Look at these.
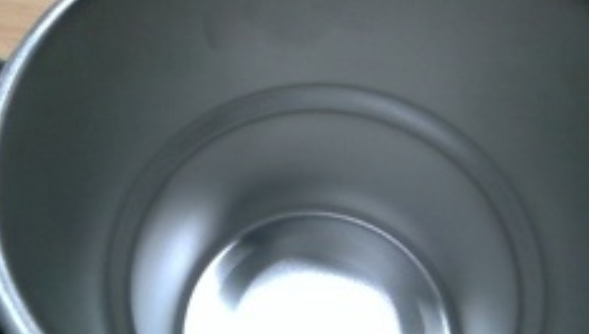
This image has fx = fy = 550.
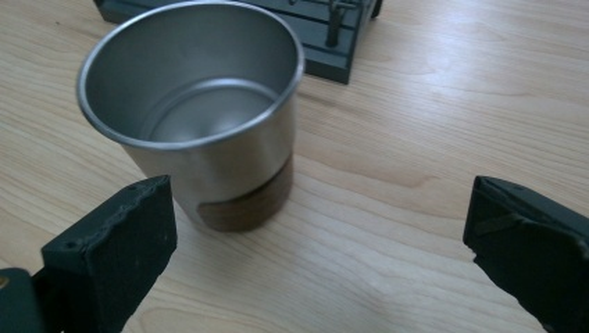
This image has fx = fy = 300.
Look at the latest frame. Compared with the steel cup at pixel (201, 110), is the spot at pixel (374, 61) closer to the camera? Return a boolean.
False

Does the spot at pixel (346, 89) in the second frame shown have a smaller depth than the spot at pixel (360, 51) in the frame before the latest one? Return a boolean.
False

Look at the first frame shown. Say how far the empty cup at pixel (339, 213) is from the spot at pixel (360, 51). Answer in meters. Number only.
0.040

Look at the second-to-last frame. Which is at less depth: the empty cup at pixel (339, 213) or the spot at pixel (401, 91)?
spot at pixel (401, 91)

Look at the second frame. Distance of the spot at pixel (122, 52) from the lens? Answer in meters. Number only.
0.120

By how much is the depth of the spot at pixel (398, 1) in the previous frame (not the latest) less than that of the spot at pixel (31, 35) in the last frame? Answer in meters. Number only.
0.182

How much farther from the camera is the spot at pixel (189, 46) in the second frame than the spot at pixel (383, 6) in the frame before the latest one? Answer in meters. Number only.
0.060

